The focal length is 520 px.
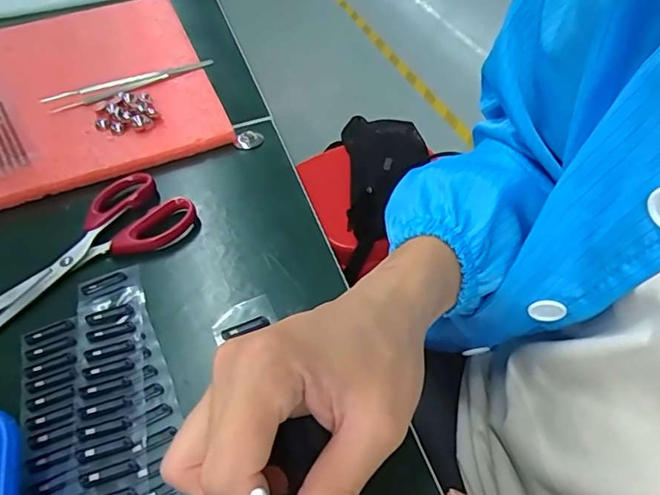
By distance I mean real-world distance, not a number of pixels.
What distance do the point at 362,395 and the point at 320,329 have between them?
0.101 ft

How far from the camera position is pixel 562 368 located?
29.1 centimetres

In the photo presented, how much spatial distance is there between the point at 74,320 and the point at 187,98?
0.765 ft

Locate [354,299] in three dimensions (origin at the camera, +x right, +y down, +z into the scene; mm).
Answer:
(11, 24, 236)

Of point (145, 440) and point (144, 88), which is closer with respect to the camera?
point (145, 440)

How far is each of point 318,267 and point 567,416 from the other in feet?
0.548

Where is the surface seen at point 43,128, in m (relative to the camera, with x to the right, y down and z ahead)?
(-0.246, -0.102, 0.453)

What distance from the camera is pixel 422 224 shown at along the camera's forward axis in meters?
0.290

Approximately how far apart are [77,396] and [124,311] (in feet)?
0.184

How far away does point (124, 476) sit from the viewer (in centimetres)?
24.8

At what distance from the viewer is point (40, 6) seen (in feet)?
2.277

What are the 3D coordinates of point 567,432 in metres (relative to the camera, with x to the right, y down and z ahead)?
(0.131, 0.102, 0.282)

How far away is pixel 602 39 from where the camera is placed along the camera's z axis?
0.716 feet

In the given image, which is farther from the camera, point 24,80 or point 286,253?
point 24,80

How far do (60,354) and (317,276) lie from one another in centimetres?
15.5

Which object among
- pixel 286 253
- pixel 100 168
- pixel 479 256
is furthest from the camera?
pixel 100 168

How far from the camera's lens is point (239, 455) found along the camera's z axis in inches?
6.83

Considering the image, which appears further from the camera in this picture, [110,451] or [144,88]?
[144,88]

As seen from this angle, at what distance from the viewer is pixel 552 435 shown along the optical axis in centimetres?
29.4

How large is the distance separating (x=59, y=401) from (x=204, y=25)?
1.539 ft

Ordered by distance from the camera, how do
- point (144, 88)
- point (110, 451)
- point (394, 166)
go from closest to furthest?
point (110, 451), point (144, 88), point (394, 166)

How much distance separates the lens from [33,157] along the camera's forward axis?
0.417 m

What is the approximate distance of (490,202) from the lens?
10.99 inches
